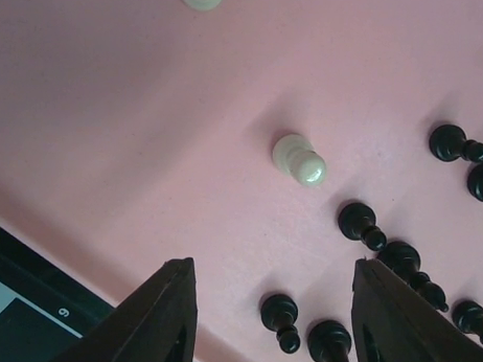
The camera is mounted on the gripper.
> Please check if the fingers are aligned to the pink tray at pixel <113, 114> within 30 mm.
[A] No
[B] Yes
[A] No
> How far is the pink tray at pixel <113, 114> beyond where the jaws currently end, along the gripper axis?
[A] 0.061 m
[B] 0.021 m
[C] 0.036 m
[A] 0.061 m
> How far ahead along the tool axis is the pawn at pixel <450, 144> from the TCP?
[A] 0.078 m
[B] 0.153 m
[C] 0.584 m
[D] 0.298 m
[A] 0.078 m
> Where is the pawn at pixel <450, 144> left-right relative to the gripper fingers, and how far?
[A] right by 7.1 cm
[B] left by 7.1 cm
[A] right by 7.1 cm
